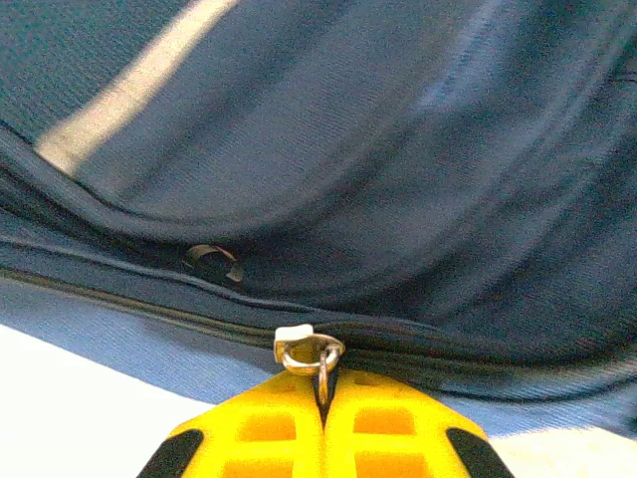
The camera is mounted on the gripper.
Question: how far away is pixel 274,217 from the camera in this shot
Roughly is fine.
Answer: About 96 mm from the camera.

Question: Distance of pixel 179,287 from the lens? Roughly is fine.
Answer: 91 mm, roughly.

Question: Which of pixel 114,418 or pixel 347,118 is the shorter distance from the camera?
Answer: Pixel 347,118.

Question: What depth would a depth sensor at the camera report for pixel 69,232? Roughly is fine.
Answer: Approximately 99 mm.

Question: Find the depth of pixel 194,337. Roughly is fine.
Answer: About 90 mm from the camera.

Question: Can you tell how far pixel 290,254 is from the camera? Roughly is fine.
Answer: 100 mm from the camera.

